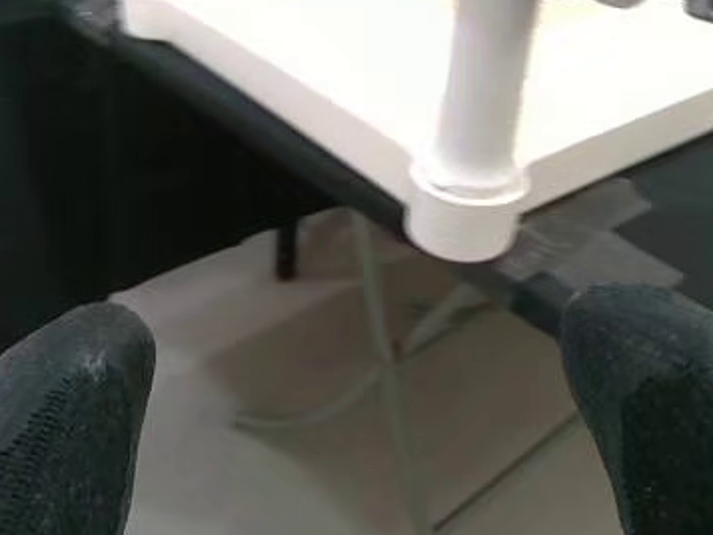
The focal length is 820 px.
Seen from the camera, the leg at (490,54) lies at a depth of 352 millimetres.
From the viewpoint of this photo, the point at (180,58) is 577 millimetres away.
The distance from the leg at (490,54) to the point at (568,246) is 118 millimetres.
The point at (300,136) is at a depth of 496 millimetres.
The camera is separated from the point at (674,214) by 453 millimetres.
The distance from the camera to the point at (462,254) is 401 millimetres.
